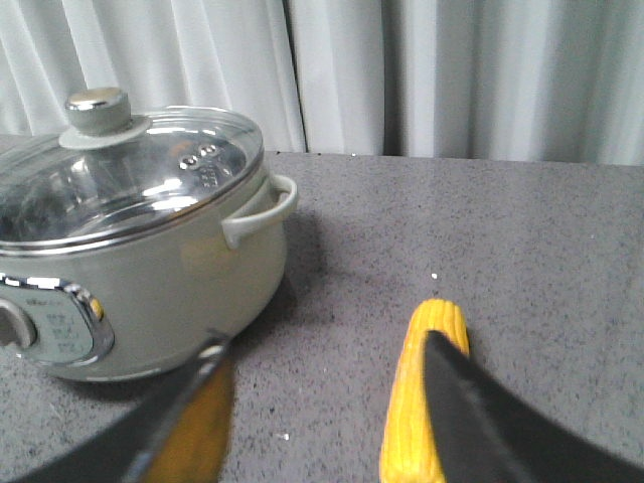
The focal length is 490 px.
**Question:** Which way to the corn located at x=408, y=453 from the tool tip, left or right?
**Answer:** It's right for the corn located at x=408, y=453.

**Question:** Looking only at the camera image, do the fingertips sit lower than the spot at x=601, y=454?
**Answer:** No.

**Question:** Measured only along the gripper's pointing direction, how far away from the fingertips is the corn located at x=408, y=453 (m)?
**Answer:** 0.109 m more.

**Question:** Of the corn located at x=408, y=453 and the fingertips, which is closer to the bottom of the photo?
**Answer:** The corn located at x=408, y=453 is closer to the bottom edge than the fingertips.

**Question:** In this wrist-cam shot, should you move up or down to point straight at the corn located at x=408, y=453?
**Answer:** Move down in the image.

